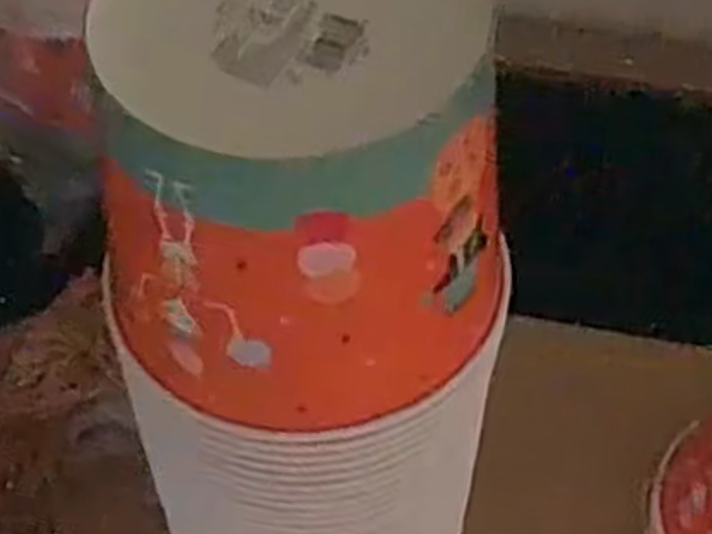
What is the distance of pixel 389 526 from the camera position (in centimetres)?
62.3

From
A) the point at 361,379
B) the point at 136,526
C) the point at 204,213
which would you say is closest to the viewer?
the point at 204,213

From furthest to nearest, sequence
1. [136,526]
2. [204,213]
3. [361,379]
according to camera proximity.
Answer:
1. [136,526]
2. [361,379]
3. [204,213]

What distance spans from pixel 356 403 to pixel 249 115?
0.12 meters

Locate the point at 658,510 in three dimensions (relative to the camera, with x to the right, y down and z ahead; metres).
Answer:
(0.177, 0.143, 0.667)

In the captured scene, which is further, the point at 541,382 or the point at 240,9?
the point at 541,382

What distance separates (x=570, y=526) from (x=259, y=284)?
0.38 meters

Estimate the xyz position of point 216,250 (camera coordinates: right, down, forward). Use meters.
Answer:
(-0.044, -0.005, 0.358)

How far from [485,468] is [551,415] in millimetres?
53

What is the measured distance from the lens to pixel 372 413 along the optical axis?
422mm

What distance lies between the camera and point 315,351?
1.271ft

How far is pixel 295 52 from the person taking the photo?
0.37 meters

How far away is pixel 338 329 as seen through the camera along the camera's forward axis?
0.38 metres

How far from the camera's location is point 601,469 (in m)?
0.68

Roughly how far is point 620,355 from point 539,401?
0.06 meters

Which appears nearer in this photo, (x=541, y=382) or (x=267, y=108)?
(x=267, y=108)

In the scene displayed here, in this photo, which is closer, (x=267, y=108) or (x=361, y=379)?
(x=267, y=108)

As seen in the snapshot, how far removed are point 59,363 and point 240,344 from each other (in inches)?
12.74

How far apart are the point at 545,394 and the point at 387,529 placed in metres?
0.14

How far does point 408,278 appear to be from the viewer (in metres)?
0.38

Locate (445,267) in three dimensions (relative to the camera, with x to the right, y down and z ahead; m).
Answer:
(0.030, 0.001, 0.388)

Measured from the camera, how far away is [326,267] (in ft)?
1.17

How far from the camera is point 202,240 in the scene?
1.167 feet
